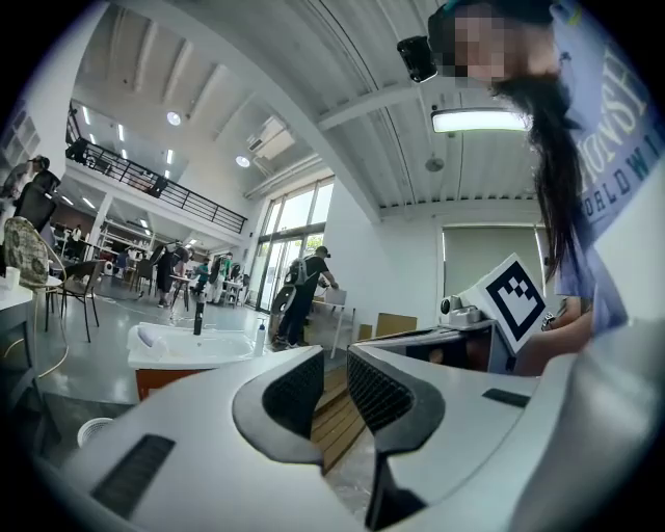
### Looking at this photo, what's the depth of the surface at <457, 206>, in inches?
84.2 in, roughly.

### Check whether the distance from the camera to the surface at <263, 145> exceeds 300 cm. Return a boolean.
true

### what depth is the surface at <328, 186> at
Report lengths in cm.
Close to 442.9 cm.

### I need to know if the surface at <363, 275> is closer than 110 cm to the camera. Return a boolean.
false

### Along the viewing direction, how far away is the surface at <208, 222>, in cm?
Approximately 489.1 cm.

